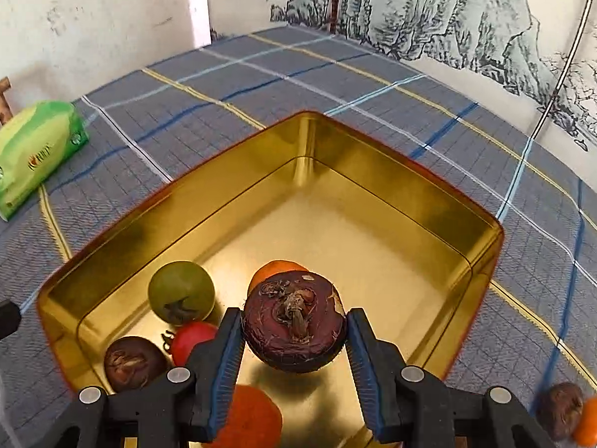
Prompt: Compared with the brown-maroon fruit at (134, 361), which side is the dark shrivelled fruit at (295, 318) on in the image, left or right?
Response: Right

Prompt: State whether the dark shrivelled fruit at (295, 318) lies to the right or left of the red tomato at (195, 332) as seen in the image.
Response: Right

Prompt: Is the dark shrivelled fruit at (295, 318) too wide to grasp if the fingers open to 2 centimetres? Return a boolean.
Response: True

